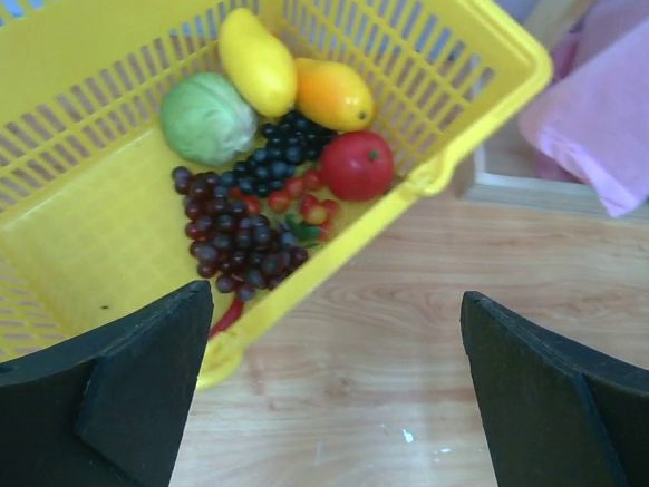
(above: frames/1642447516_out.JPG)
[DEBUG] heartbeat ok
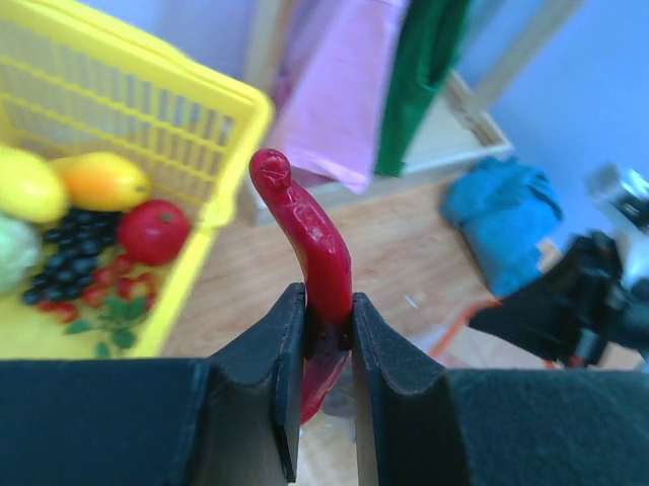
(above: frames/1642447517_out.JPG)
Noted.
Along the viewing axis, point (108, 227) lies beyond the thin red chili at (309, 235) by 0.357 meters.
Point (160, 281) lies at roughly 0.483 meters from the camera.
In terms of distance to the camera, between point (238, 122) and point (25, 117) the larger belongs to point (25, 117).
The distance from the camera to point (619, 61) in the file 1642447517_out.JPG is 0.656 meters.
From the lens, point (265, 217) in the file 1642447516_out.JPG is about 0.448 meters away.
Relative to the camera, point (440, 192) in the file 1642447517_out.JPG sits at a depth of 0.745 meters.
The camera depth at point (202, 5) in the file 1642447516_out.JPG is 0.431 meters.
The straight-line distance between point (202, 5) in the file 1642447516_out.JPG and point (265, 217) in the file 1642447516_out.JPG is 0.220 meters.
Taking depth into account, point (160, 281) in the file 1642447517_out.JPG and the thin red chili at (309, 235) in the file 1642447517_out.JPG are 0.424 meters apart.
